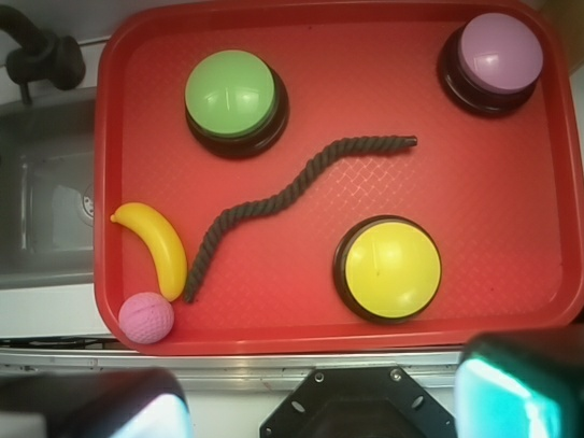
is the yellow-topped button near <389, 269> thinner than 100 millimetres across yes
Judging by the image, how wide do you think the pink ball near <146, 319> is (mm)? 41 millimetres
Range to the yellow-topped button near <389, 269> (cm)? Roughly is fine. 26 centimetres
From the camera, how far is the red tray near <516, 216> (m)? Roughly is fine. 0.30 metres
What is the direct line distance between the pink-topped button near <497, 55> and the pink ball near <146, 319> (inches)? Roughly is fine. 13 inches
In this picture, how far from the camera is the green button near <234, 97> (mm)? 269 millimetres
